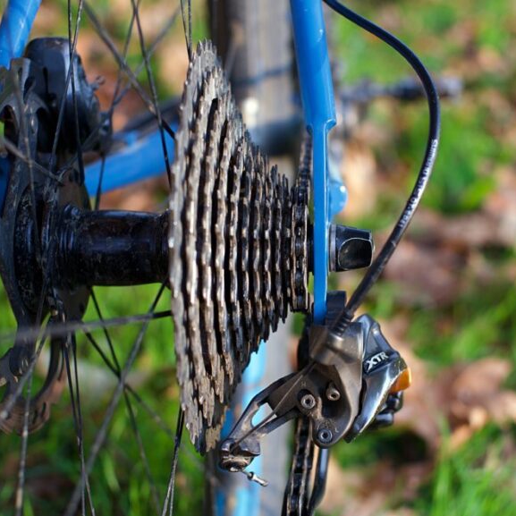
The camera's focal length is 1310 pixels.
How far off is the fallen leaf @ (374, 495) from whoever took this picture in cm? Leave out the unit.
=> 84.9
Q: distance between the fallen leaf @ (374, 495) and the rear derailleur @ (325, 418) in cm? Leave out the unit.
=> 27.8
